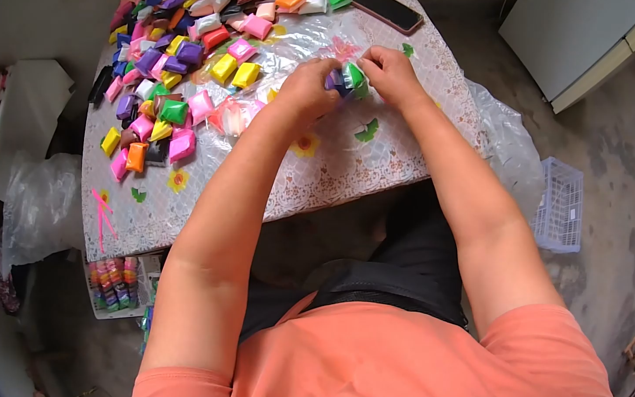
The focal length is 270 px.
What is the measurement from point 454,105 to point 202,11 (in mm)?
613

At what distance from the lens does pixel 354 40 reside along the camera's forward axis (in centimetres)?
47.8

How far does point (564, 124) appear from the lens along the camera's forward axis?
44.17 inches

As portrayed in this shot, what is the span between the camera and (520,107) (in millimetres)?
1129

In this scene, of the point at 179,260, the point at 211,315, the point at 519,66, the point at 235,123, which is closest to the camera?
the point at 211,315

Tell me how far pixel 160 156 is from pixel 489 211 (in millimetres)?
551

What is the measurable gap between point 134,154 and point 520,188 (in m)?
0.806

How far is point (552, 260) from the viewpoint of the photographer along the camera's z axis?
0.959 m

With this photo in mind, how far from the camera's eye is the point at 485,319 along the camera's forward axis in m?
0.201

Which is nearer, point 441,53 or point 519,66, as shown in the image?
point 441,53

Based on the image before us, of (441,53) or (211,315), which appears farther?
(441,53)

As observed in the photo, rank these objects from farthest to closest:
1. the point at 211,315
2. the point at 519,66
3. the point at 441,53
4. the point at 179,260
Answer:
the point at 519,66, the point at 441,53, the point at 179,260, the point at 211,315

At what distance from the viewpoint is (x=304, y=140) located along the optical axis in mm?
450

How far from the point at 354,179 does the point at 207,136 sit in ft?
0.945

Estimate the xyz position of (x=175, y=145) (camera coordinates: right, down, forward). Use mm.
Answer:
(-275, -96, 460)

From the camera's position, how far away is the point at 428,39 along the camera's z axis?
467 millimetres

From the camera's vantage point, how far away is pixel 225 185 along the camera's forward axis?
262 millimetres

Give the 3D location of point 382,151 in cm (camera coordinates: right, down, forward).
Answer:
(10.7, -7.9, 43.7)

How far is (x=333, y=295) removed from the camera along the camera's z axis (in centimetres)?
39.5

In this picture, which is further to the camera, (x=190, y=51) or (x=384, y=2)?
(x=384, y=2)

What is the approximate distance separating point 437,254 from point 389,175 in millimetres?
175

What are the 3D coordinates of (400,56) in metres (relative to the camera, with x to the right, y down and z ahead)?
(0.116, -0.204, 0.336)

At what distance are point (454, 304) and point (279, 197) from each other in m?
0.334
